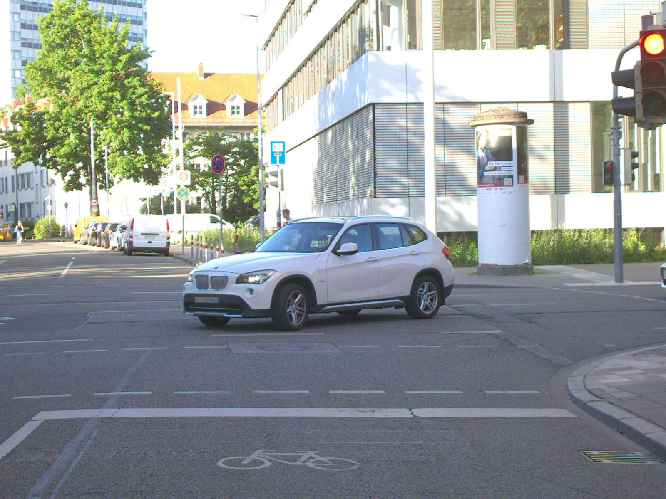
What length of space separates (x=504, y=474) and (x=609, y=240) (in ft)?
110

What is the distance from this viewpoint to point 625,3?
157 feet

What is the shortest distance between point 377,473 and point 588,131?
4014cm

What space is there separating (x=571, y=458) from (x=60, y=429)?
12.4 feet

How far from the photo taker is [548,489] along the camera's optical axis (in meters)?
8.45

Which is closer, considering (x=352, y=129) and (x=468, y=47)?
(x=468, y=47)

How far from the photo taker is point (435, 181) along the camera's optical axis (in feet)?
155

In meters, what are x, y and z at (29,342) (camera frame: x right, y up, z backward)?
(-3.89, -1.18, -18.26)

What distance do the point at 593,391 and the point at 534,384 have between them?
2.23 feet

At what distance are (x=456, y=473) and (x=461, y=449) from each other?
101 cm

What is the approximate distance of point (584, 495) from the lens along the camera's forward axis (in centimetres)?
830

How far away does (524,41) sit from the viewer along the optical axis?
47.5 m

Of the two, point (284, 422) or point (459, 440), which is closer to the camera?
point (459, 440)

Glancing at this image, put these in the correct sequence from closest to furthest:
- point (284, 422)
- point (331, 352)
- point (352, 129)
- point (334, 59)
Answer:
point (284, 422)
point (331, 352)
point (352, 129)
point (334, 59)

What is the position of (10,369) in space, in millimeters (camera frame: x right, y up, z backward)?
(-3411, -1265, -15060)

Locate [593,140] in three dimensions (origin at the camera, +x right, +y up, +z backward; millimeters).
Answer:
(8727, 3627, -47855)

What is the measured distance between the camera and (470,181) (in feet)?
155

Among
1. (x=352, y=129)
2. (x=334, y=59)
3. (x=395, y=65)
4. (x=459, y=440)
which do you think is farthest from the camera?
(x=334, y=59)

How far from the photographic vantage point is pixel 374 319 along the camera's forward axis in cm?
2114

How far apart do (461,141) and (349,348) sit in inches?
1223

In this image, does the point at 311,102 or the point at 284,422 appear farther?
the point at 311,102

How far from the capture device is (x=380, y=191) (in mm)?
48744

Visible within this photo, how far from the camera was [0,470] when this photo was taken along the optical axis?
8.93 m
